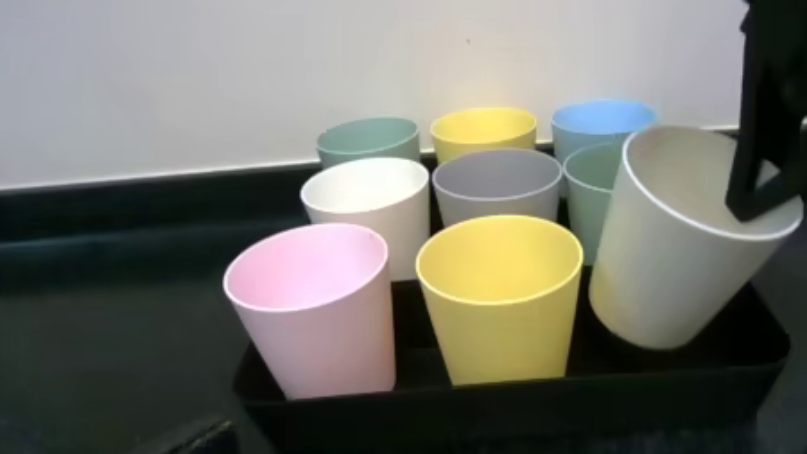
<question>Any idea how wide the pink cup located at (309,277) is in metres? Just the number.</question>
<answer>0.063</answer>
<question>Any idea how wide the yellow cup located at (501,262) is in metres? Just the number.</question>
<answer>0.063</answer>
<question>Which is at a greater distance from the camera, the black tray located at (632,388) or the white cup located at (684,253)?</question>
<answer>black tray</answer>
